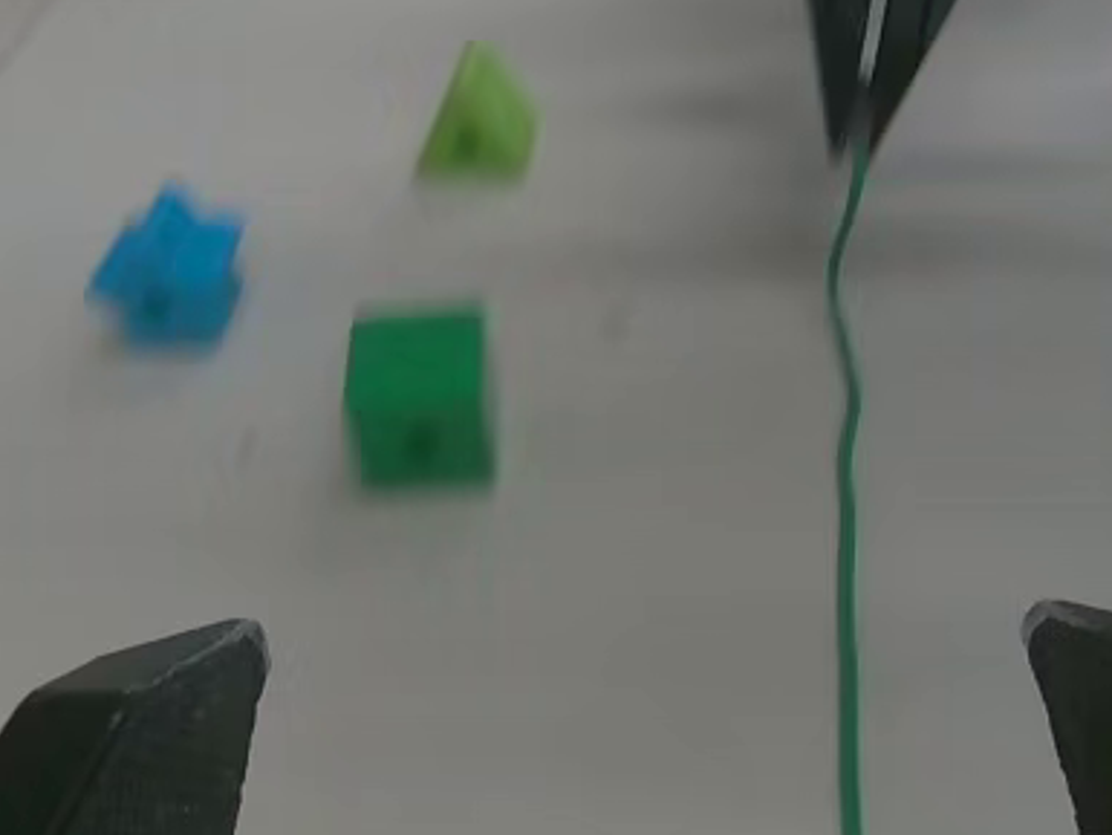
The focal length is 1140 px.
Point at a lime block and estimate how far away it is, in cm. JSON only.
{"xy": [480, 117], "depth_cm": 31.7}
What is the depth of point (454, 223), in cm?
30.5
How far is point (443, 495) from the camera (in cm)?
24.5
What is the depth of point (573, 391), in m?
0.260
